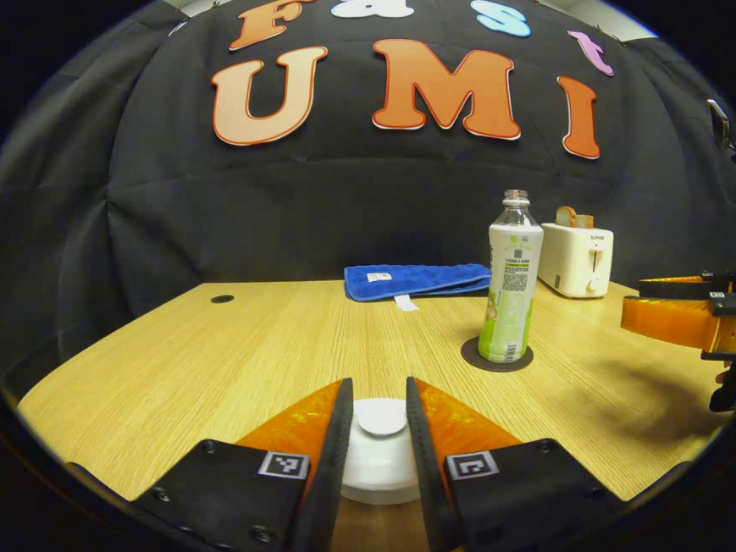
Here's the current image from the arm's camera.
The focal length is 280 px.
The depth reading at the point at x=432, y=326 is 16.3 inches.
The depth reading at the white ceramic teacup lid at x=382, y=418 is 4.2 inches.
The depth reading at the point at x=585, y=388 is 7.7 inches.
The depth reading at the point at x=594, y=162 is 17.2 inches.
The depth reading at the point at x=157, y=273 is 23.2 inches.
